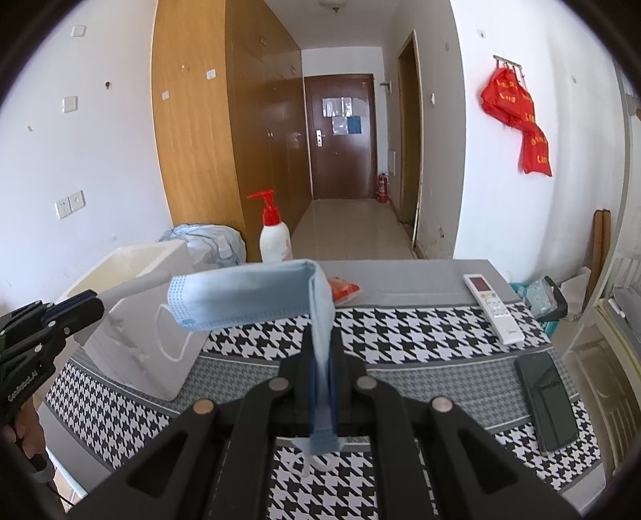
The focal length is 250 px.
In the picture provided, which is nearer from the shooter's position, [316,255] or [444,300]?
[444,300]

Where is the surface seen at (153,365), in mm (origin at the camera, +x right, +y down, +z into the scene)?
(-201, 111, 228)

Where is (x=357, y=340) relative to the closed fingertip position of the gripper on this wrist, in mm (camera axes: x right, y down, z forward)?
(53, 64, 220)

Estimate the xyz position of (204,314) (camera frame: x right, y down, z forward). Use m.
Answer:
(-0.065, 0.024, 0.125)

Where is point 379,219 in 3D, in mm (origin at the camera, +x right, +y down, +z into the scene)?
(731, -653, 2935)

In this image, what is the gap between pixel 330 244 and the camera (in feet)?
7.850

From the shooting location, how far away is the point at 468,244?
124.3cm

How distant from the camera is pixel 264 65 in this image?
1.440 m

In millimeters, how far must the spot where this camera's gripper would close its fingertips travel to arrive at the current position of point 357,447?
174

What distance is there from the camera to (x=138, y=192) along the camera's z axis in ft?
3.743

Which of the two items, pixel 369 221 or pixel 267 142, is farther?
pixel 369 221

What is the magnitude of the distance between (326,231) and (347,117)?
1935 mm

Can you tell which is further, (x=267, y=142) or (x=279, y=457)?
(x=267, y=142)

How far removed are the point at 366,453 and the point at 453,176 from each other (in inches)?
56.11

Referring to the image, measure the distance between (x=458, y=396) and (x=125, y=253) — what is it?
54.1cm

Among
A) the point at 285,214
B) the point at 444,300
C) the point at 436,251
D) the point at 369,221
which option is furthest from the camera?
the point at 369,221

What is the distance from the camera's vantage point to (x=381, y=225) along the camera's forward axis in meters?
2.762

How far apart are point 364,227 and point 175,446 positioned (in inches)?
110.71

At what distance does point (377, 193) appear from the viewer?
3638mm

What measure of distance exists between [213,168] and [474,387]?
5.105 ft

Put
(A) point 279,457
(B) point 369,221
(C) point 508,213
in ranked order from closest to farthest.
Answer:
(A) point 279,457 < (C) point 508,213 < (B) point 369,221

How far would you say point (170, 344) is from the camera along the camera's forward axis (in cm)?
26.8

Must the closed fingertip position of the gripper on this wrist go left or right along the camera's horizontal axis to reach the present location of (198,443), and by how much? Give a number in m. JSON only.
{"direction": "left", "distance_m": 0.035}

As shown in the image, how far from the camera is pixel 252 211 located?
158.2 centimetres

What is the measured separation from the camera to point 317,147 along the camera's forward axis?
3413 millimetres

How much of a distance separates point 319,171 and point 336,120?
86.7 cm

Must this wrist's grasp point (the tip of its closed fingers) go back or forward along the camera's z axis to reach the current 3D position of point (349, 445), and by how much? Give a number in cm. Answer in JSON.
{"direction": "forward", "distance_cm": 8.4}
